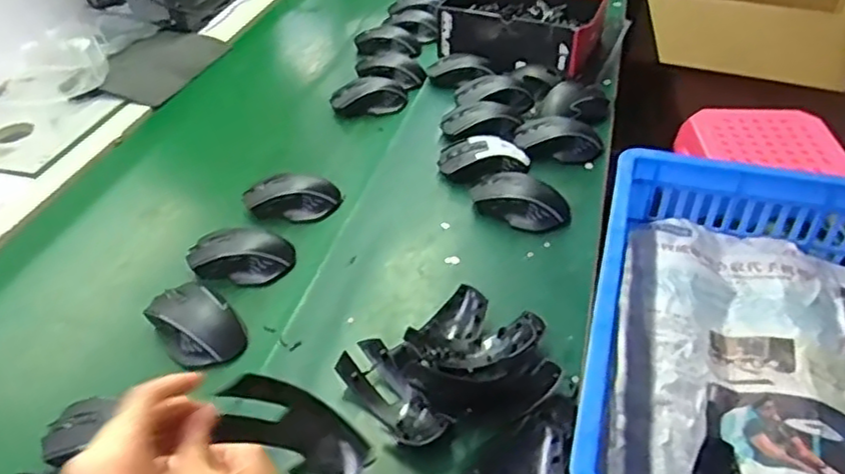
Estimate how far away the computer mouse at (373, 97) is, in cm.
100.1
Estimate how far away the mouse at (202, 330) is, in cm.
66.4
